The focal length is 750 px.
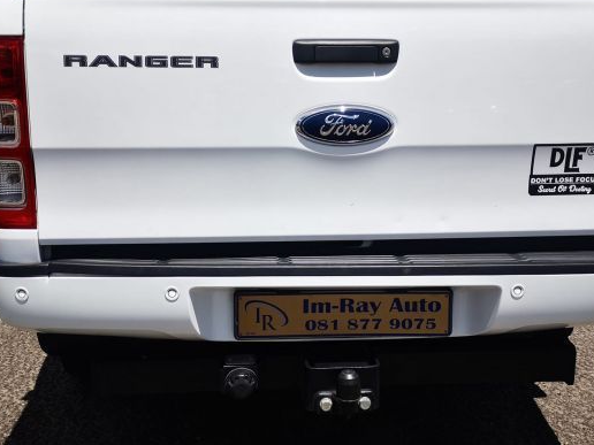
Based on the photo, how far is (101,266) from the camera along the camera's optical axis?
2.06 meters

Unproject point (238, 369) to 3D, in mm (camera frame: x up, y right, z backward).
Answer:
(-419, -166, -2153)

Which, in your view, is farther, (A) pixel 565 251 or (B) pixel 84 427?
(B) pixel 84 427

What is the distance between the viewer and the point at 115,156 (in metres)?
2.08

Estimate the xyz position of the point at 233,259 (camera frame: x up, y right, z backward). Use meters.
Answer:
(-0.10, -0.18, -2.12)

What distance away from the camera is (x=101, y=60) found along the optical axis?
201 centimetres

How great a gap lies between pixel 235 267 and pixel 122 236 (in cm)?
33

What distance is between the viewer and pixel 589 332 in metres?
3.95

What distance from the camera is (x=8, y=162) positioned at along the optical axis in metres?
2.06

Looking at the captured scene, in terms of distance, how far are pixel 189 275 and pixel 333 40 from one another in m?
0.75

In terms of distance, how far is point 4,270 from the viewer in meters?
2.07

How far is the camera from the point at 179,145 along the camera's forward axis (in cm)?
209

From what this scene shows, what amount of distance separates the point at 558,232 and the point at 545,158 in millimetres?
225

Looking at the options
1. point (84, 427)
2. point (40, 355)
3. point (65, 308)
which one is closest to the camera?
point (65, 308)

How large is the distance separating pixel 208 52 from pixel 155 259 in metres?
0.60

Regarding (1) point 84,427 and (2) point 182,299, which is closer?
(2) point 182,299

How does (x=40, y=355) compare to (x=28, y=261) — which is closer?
(x=28, y=261)

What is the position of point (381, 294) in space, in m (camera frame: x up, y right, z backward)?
(-0.21, 0.24, -2.14)

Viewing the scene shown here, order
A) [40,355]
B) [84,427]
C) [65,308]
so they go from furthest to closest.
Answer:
1. [40,355]
2. [84,427]
3. [65,308]

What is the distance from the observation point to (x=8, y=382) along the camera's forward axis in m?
3.28

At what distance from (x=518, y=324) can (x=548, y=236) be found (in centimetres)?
28

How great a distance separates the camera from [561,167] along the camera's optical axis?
2.19m

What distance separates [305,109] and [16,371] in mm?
2078
